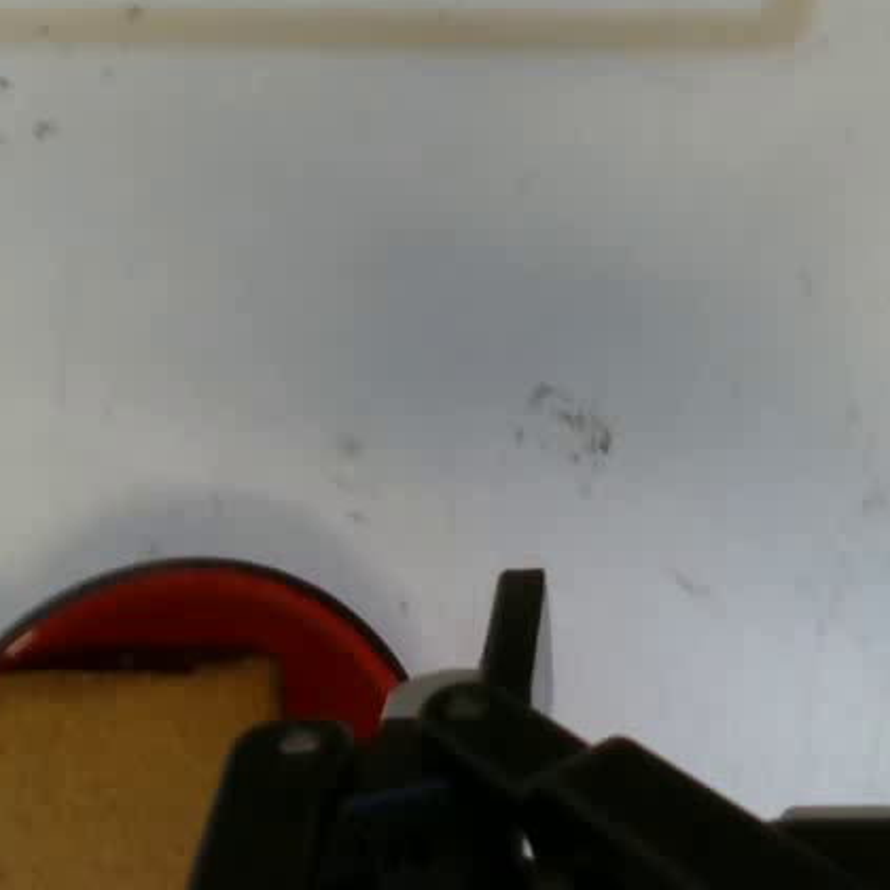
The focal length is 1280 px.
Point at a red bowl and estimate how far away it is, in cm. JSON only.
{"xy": [200, 615], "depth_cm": 40.4}
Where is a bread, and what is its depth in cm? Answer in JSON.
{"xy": [83, 774], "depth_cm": 37.6}
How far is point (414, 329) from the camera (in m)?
0.455
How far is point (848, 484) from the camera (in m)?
0.442
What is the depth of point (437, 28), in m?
0.485
